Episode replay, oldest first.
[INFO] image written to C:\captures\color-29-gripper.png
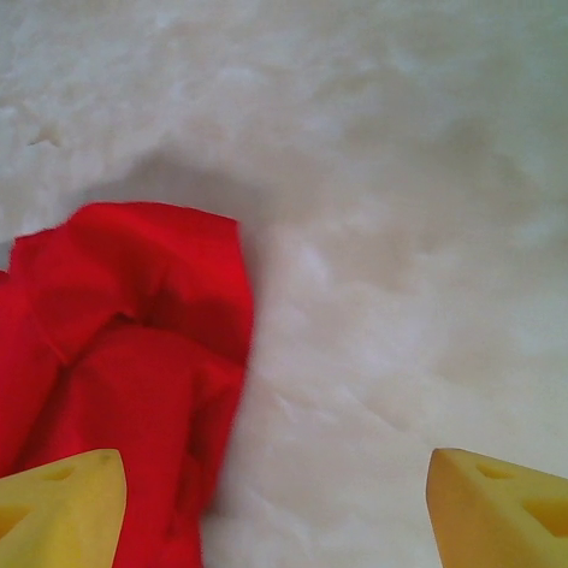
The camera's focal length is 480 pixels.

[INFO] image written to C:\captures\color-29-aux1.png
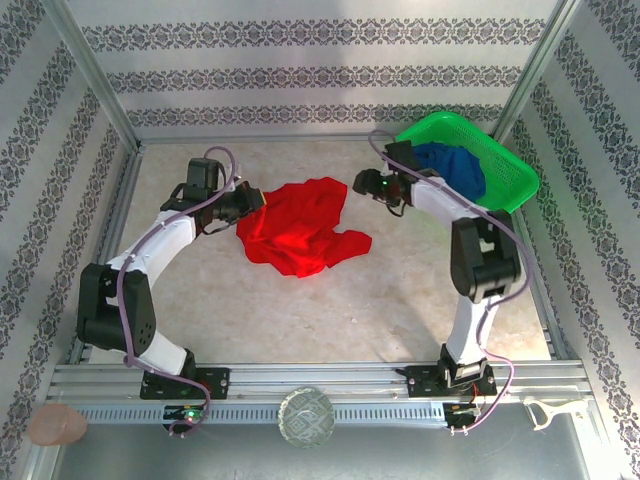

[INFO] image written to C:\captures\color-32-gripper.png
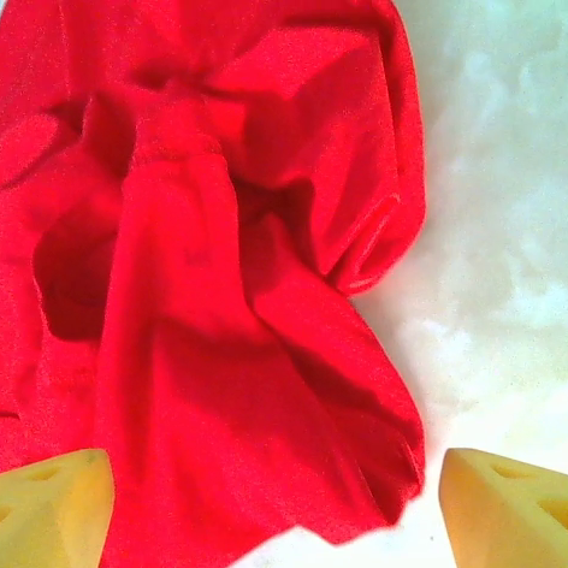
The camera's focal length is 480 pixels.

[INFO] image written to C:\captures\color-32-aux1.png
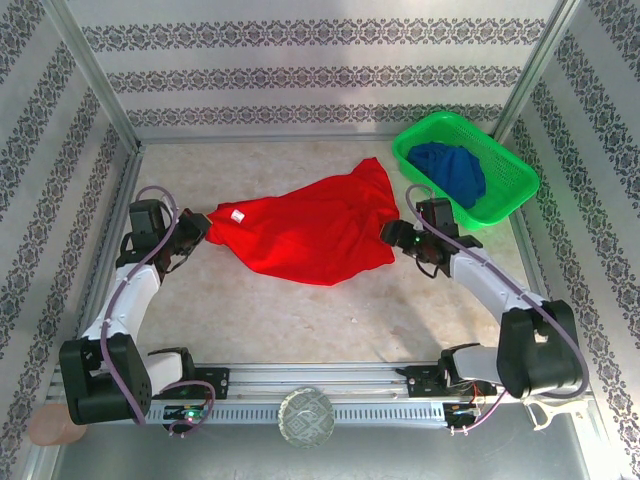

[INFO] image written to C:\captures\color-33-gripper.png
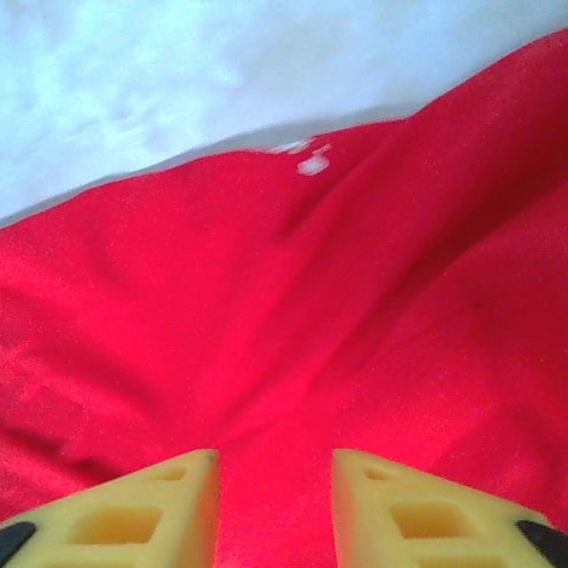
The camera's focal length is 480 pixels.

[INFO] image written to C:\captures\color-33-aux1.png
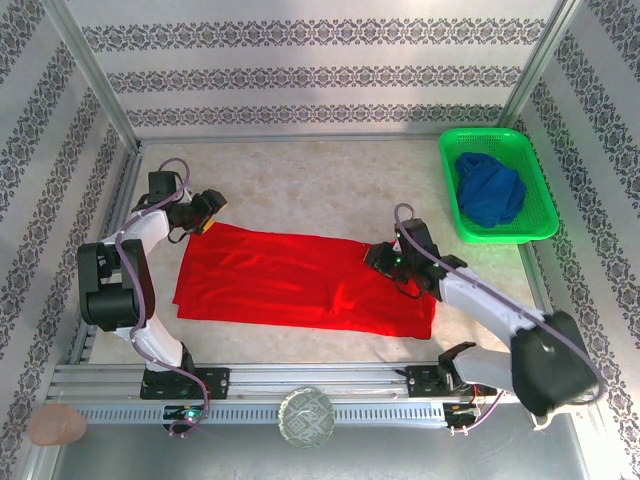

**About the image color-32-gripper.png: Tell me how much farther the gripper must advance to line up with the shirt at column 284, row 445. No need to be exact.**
43 mm

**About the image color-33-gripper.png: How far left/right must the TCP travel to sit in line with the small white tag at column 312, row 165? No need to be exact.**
Right 13 mm

